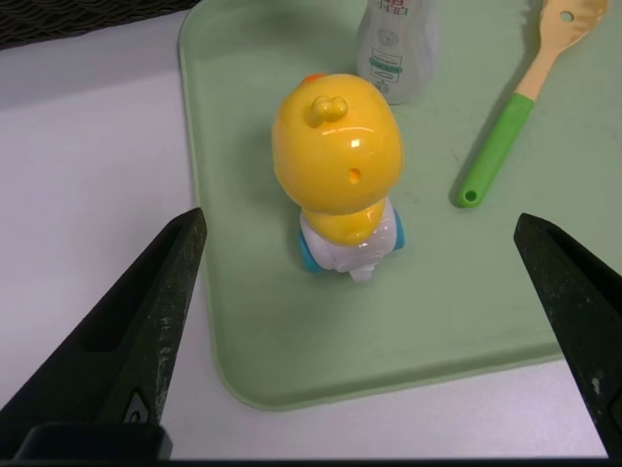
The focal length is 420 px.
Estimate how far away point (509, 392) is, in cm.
22.5
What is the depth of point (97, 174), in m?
0.270
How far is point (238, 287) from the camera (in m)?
0.245
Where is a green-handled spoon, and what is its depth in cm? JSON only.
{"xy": [565, 30], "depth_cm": 26.3}
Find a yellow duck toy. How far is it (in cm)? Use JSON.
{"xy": [337, 144], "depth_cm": 13.7}
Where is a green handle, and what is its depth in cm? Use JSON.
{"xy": [510, 122], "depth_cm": 24.5}
